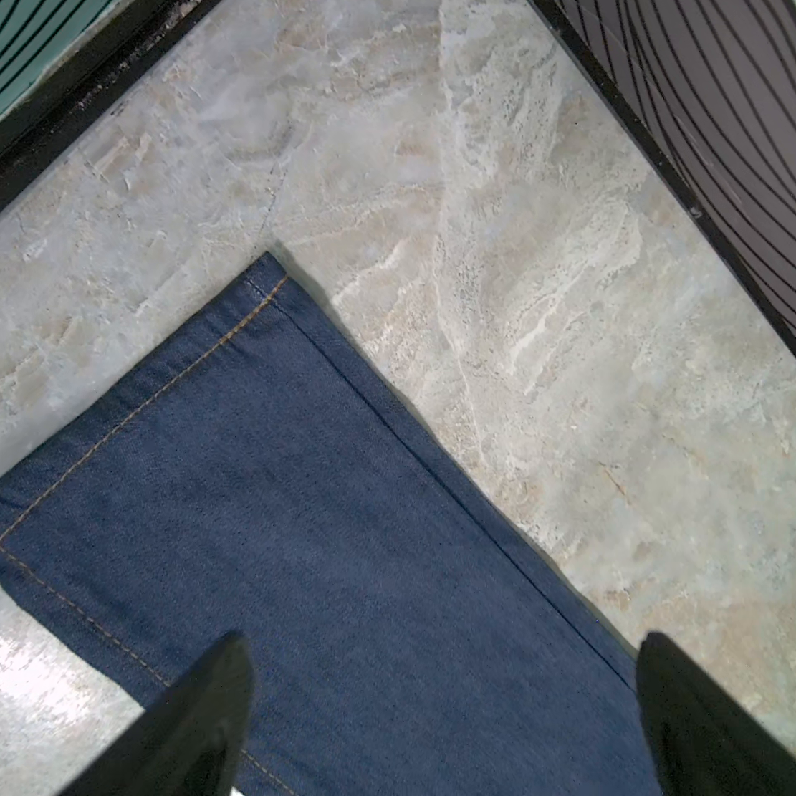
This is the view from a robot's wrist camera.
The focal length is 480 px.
[request] From the wrist camera's view, on which side of the gripper, right or left, could another object sit while sharing the denim @ (245,496)'s side?
[reply] left
[request] From the camera's perspective, if the gripper moves sideways to knock the orange seam stitching @ (269,299) aside, is the gripper side farthest from the orange seam stitching @ (269,299) its left or right?
[reply] right
[request] Someone sees this photo reflected in a mirror. Which half, left or right, should they look at to find the orange seam stitching @ (269,299)?
[reply] right
